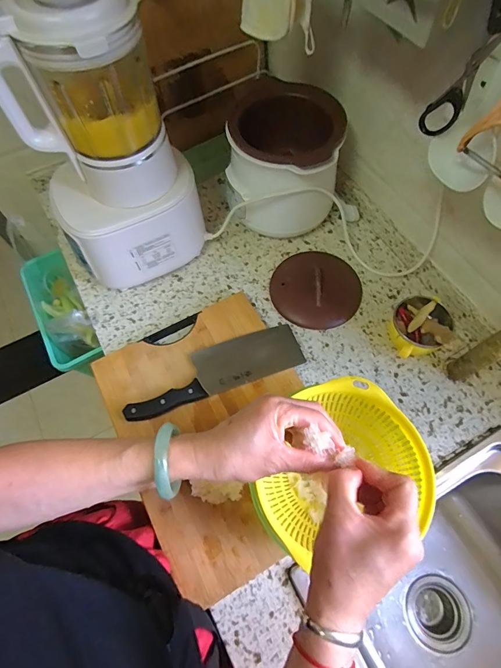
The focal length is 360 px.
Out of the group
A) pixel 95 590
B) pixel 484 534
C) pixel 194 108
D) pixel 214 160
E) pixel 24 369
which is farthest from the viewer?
pixel 24 369

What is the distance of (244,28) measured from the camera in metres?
0.516

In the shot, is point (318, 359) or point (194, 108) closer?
point (318, 359)

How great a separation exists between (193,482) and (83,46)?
20.56 inches

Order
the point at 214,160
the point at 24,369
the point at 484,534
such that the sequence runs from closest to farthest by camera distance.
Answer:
the point at 484,534
the point at 214,160
the point at 24,369

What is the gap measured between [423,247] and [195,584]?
631 mm

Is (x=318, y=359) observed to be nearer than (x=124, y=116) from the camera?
No

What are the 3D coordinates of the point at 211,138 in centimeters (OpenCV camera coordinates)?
(-8.8, -44.5, 82.6)

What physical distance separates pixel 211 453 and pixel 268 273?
463mm

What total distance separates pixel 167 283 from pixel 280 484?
1.388 feet

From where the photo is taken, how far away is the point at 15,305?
75.67 inches

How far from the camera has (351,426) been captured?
540mm

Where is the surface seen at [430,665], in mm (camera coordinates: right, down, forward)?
(303, 557, 610)

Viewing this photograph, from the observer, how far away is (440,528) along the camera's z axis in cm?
69.1

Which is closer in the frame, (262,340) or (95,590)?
(95,590)

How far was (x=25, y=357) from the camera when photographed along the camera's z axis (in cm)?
151.6

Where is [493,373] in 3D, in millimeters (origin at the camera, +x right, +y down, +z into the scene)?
(408, 66, 609)

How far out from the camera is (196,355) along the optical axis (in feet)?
2.008

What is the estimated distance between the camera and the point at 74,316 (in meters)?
0.620

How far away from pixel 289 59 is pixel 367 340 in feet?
1.975

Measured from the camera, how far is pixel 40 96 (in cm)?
44.9

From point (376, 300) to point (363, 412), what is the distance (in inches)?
9.87

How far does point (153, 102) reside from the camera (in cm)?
48.6
